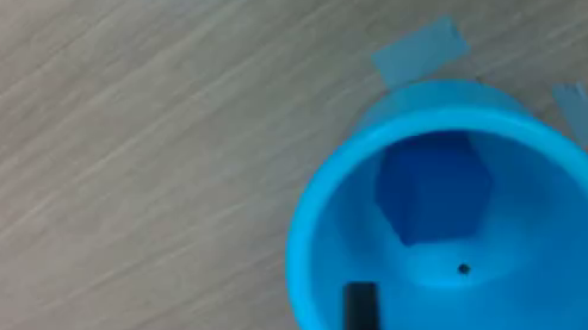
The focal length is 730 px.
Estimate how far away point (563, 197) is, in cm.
25.0
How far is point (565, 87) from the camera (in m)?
0.27
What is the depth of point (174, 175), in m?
0.29
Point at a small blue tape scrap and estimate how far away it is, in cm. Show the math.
Pixel: (435, 44)
Opposite edges: (381, 74), (459, 32)
Span in pixels = sqrt((459 - 381)**2 + (74 - 32)**2) = 89 px
Physical span ~ 3.3 cm
Distance = focal length * physical span / span in pixels = 730 * 3.3 / 89 = 27.1 cm
